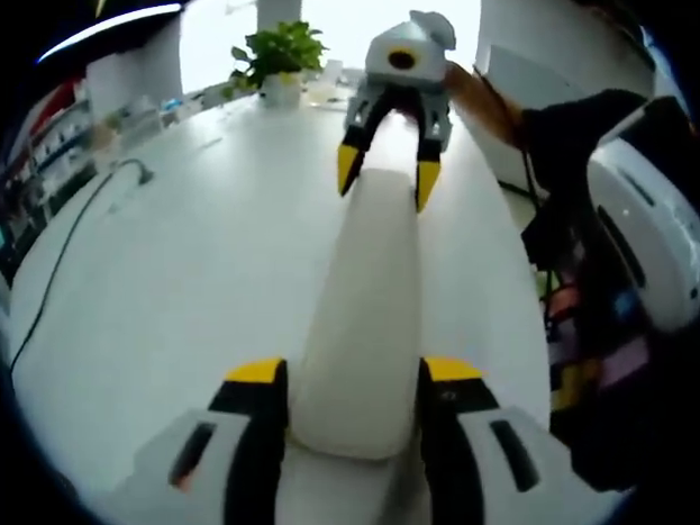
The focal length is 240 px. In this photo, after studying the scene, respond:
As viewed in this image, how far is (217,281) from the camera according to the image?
0.167 m

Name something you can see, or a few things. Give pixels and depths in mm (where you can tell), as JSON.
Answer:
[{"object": "potted plant", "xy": [278, 55]}, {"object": "cutlery case", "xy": [358, 316], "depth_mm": 116}, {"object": "white table", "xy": [179, 271], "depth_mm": 171}]

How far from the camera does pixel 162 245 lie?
193 millimetres

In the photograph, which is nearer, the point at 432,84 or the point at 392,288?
the point at 392,288

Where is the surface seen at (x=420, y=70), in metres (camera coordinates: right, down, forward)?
(0.062, -0.171, 0.151)

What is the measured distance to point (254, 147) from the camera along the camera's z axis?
1.226ft

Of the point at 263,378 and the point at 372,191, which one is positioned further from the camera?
the point at 372,191

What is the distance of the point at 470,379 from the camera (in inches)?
3.34

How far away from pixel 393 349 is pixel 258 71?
0.991 metres

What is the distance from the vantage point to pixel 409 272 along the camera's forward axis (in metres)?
0.141

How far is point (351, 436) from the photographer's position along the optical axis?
7.7 centimetres

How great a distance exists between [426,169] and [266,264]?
0.159 m

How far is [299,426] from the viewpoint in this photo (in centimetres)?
8.1

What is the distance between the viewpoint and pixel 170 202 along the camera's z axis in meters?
0.249

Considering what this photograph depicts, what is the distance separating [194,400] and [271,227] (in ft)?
0.536

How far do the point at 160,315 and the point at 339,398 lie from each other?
15.7 cm

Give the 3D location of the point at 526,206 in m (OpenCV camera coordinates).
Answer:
(1.660, -0.522, 1.716)
